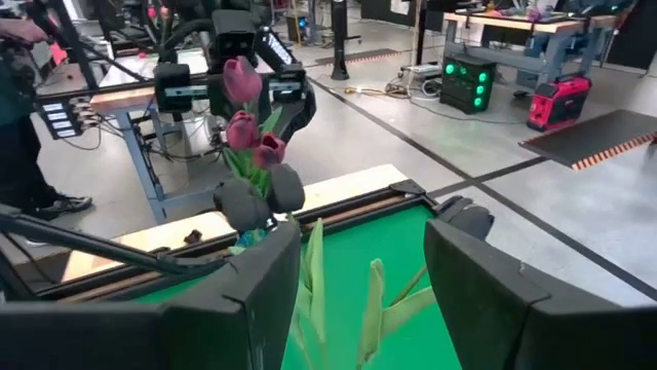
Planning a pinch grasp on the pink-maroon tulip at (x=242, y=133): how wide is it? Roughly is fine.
~3cm
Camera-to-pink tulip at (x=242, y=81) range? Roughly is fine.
~38cm
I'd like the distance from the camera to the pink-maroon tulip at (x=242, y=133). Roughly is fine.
~34cm
